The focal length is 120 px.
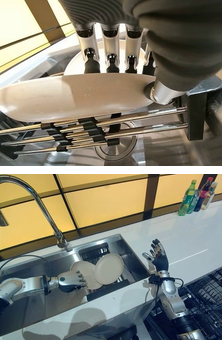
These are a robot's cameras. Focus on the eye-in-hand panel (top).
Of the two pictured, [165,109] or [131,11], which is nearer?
[131,11]

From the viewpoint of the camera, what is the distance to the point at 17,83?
104 millimetres

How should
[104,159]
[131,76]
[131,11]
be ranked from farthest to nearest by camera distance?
[104,159] → [131,76] → [131,11]

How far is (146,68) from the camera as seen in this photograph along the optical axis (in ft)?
0.513

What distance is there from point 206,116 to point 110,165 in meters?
0.287

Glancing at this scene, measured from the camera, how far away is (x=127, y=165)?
311 millimetres

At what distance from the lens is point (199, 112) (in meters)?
0.134

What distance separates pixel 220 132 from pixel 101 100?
0.133 m

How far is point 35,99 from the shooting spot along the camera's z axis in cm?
10.2

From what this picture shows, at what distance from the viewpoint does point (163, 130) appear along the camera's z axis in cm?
16.9

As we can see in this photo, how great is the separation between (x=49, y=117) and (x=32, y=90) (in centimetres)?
2.7

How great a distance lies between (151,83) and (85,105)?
0.061 m

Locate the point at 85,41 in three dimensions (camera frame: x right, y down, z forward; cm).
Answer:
(-2.6, -4.2, 12.9)

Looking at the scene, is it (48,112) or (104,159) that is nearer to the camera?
(48,112)

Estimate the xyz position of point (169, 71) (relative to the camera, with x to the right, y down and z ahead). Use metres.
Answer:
(0.032, -0.006, 0.065)

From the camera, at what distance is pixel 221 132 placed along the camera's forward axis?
0.399ft

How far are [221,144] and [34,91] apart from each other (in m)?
0.195

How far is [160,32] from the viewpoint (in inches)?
2.18

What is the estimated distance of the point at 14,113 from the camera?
4.27 inches

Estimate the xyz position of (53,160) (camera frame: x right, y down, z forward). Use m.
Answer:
(-0.180, 0.246, 0.389)

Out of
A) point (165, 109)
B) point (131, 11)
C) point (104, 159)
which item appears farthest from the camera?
point (104, 159)

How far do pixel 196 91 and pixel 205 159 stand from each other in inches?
5.52
